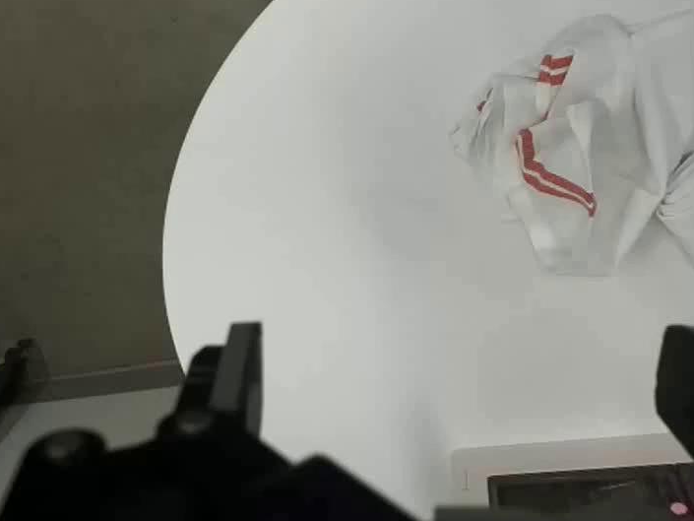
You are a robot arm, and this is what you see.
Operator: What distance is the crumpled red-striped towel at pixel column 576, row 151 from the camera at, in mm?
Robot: 571 mm
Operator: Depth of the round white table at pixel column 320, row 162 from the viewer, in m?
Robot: 0.737 m
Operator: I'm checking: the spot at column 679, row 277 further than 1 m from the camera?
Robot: no
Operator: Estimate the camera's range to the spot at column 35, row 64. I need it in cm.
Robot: 159.6 cm
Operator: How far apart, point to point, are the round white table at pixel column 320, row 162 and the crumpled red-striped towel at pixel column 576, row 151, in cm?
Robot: 26.4 cm
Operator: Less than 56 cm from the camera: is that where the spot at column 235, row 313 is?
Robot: no
